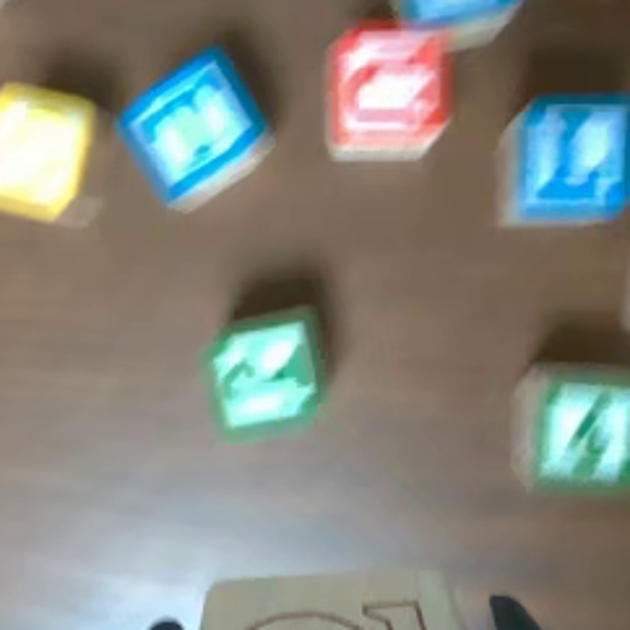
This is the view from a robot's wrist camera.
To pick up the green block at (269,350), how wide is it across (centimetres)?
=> 3.2 centimetres.
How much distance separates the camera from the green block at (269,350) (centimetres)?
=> 25.3 centimetres.
